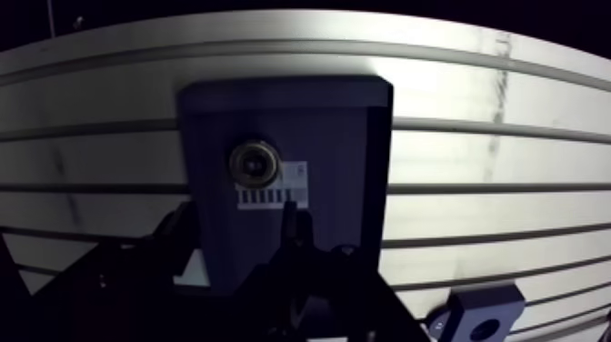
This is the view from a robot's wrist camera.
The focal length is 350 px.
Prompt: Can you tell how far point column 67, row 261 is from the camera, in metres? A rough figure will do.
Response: 0.28 m

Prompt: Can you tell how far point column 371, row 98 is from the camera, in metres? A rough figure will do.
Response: 0.19 m

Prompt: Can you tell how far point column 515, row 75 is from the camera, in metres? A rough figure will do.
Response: 0.21 m

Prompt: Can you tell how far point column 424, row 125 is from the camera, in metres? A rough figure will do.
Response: 0.23 m

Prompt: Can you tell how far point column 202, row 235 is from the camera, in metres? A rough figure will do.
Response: 0.25 m

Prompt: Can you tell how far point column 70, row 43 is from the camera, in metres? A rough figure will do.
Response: 0.20 m

